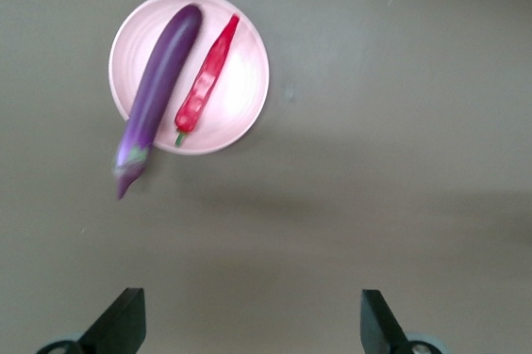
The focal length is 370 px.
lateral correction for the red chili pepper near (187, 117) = left
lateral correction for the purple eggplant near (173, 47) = left
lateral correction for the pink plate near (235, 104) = left
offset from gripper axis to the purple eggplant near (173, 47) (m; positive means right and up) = -0.114, 0.171
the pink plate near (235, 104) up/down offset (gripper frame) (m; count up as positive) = 0.107
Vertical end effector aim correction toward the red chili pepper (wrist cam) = up
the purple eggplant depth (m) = 0.433
